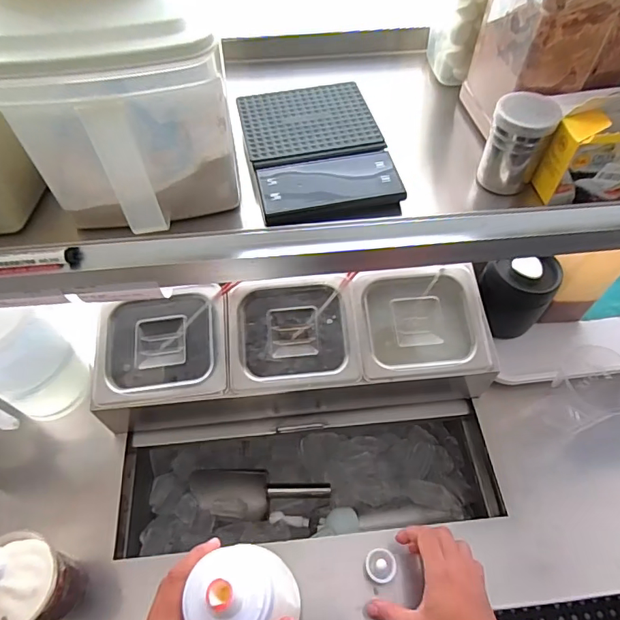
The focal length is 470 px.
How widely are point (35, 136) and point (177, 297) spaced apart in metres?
0.315

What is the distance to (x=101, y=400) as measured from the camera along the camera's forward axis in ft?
1.987

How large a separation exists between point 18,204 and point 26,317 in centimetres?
19.6

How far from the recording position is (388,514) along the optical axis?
0.736 metres

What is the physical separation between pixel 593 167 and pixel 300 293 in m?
0.383

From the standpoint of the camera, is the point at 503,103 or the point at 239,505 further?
the point at 239,505

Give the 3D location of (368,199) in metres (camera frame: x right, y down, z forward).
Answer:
(0.053, -0.100, 0.427)

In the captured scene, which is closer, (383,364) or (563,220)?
(563,220)

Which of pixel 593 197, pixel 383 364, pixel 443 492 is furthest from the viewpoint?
pixel 443 492

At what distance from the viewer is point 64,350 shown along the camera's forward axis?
0.631 metres

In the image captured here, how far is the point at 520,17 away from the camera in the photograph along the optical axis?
401 mm

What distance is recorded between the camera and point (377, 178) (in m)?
0.431

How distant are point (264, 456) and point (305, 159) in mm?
593

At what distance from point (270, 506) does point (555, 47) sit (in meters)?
0.759

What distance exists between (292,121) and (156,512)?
66.5cm

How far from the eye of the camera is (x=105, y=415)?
647 mm

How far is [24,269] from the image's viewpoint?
0.401 metres

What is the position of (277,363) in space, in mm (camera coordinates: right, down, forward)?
(-44, 72, 634)

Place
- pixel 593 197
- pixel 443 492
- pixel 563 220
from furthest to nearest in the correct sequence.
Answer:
pixel 443 492 → pixel 563 220 → pixel 593 197

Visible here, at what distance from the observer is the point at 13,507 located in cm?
63.5

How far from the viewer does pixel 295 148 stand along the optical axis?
0.448 m

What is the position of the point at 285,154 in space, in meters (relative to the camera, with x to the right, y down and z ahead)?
(-0.023, -0.147, 0.443)
